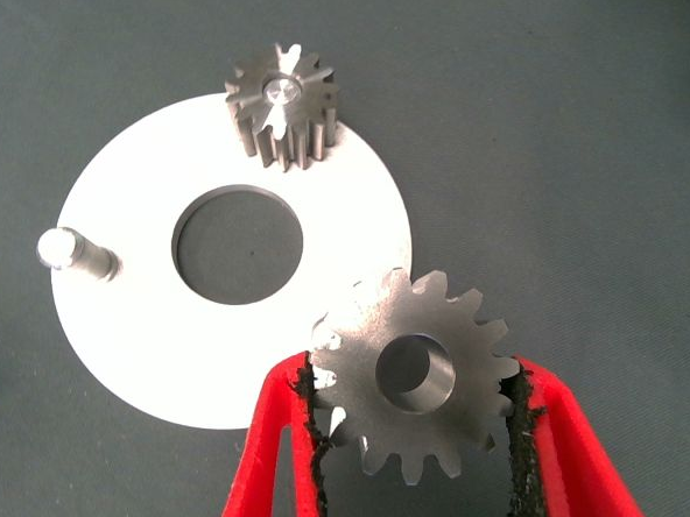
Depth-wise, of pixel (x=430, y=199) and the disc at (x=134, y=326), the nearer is the disc at (x=134, y=326).
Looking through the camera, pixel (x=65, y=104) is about 20 centimetres away.
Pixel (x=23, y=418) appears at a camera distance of 16 centimetres.
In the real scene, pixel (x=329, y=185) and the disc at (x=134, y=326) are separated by 9 centimetres, point to point.
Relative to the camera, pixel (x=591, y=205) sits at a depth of 20 centimetres.
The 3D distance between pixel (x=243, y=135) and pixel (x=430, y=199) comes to 8 centimetres.
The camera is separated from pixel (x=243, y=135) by 17 centimetres.
